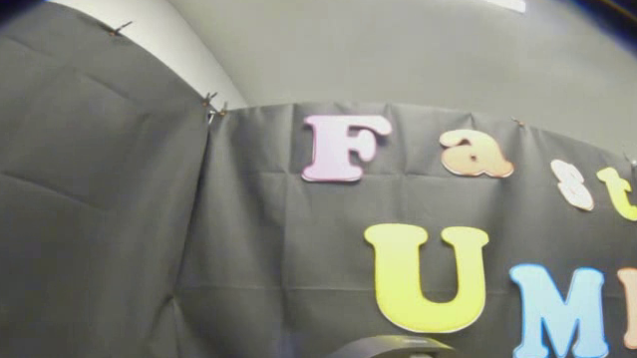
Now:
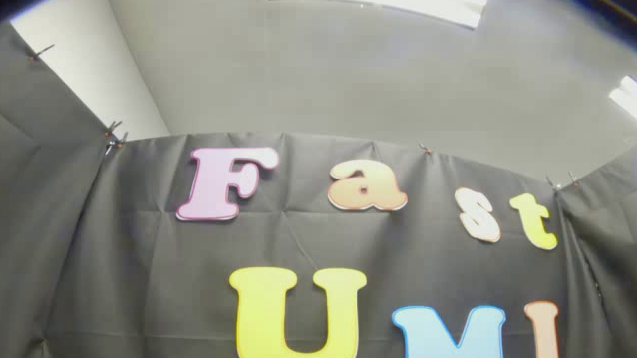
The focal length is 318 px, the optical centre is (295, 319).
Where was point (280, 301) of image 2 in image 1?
[414, 255]
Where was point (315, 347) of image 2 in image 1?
[448, 298]
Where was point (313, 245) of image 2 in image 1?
[436, 206]
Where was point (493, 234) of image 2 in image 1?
[588, 203]
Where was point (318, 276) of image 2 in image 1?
[446, 233]
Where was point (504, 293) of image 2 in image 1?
[601, 257]
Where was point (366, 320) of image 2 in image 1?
[489, 275]
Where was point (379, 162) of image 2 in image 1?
[481, 132]
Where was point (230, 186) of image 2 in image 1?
[351, 151]
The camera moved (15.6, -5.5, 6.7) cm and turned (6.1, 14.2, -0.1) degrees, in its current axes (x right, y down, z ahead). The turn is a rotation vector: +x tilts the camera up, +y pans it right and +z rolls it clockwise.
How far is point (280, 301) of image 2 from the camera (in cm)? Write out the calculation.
Same point in image 1: (414, 255)
Lens distortion: too large to triangulate
Depth ≈ 81.8 cm
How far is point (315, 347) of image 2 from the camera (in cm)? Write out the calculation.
Same point in image 1: (448, 298)
Lens distortion: too large to triangulate
Depth ≈ 80.1 cm
